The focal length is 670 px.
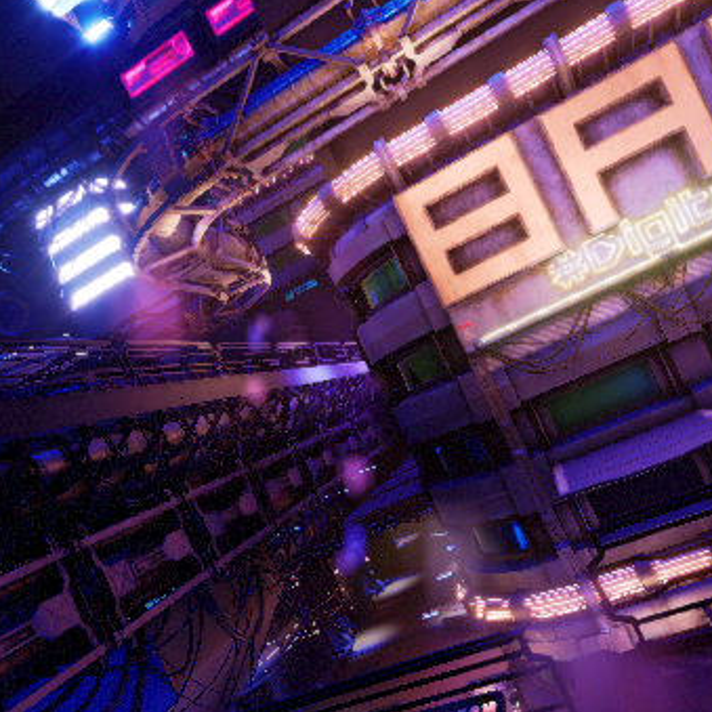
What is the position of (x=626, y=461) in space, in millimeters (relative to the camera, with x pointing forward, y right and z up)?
(16239, 6299, -2552)

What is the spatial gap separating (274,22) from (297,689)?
41509mm

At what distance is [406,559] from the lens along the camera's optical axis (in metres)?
72.8

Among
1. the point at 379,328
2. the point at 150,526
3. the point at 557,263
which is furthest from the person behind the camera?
the point at 379,328

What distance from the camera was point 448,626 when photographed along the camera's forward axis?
4641 centimetres

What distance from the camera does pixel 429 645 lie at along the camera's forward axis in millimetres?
45149

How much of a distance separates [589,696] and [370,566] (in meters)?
65.0

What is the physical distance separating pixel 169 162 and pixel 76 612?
11.6 meters

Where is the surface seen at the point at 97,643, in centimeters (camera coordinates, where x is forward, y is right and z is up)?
(1309, -542, -603)

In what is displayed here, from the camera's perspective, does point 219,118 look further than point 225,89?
No

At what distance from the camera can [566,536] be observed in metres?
19.7

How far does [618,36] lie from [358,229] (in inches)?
326

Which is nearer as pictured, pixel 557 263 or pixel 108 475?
pixel 108 475

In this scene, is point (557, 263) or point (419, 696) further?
point (419, 696)

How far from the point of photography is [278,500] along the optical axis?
84.0 feet

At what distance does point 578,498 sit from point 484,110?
11361 millimetres

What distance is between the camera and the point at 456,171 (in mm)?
18740

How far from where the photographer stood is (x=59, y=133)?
53.1 m

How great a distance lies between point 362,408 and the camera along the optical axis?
146 ft

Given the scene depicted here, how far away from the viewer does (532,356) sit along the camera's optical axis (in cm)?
2000

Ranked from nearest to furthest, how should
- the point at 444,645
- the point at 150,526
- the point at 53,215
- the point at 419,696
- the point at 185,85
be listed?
the point at 150,526
the point at 419,696
the point at 444,645
the point at 185,85
the point at 53,215

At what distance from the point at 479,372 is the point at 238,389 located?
7.35m

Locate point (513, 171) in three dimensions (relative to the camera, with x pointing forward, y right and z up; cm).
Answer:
(1841, 397, 466)
